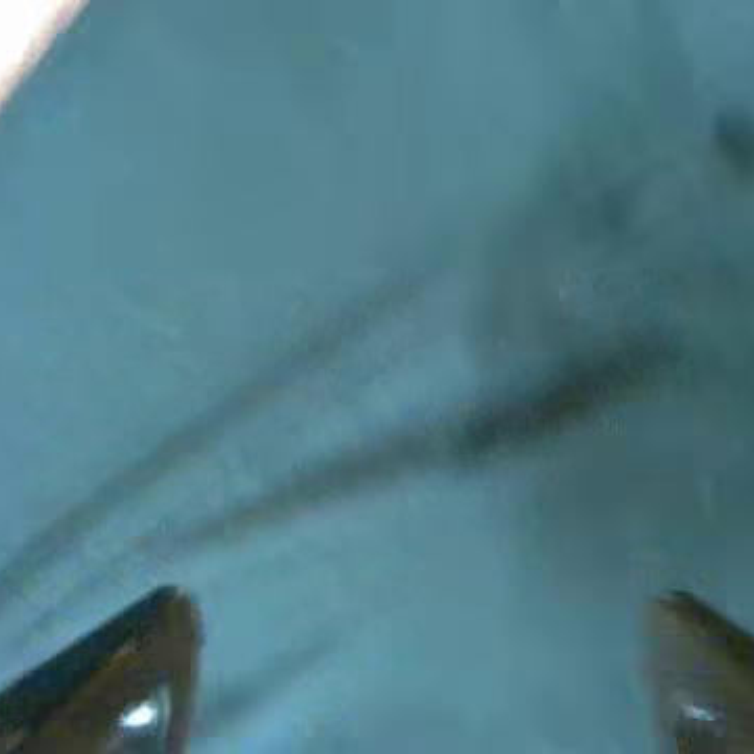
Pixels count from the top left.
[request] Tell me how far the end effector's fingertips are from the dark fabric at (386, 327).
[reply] about 4.0 in
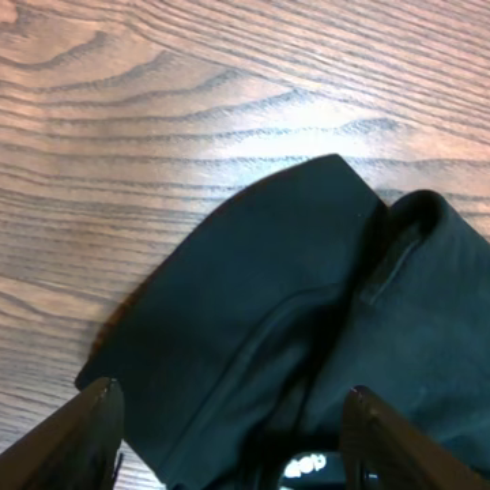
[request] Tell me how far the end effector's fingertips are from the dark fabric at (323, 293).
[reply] about 5.0 in
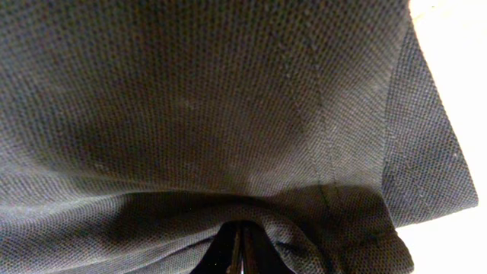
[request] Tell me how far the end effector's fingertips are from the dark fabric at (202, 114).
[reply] about 2.1 in
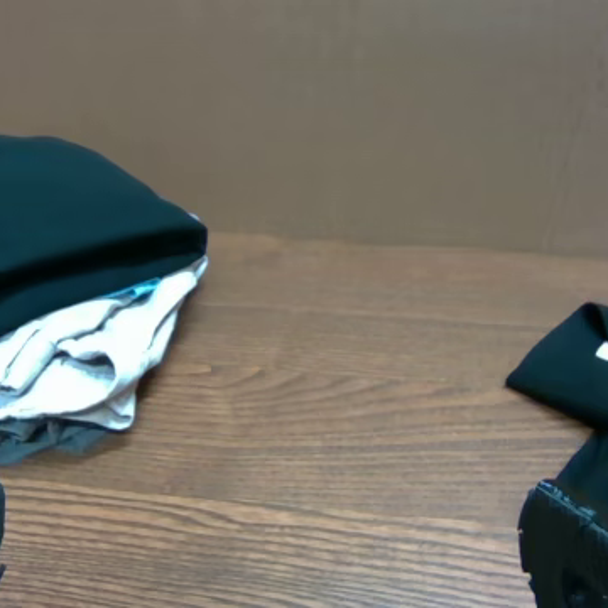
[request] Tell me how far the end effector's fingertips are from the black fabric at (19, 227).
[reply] about 11.6 in
